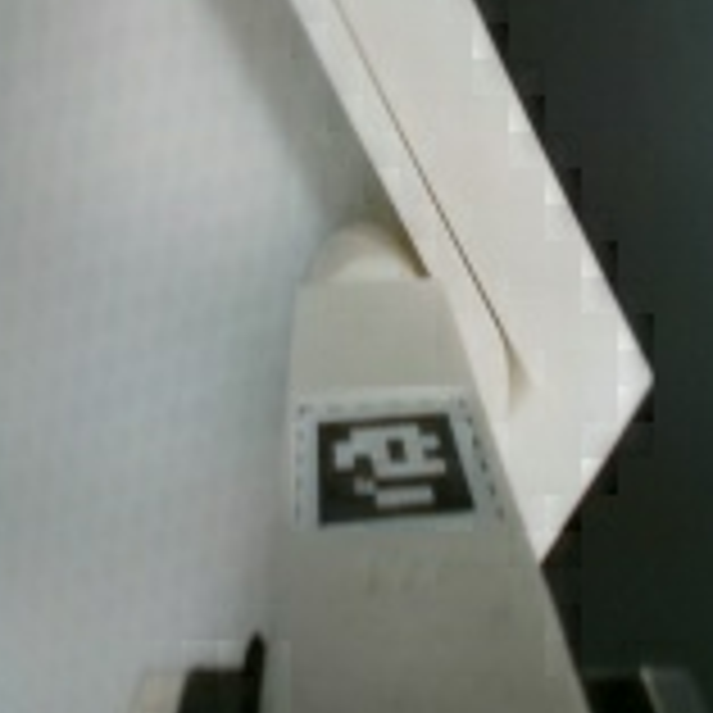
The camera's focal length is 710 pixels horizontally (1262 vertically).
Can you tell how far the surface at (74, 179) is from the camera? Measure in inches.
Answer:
7 inches
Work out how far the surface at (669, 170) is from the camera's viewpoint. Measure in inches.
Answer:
7 inches
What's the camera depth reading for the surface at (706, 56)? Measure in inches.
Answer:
7 inches
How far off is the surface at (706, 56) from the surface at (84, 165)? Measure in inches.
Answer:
6 inches
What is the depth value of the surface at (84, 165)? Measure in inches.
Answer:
7 inches
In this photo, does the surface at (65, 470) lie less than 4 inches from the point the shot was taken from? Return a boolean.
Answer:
false
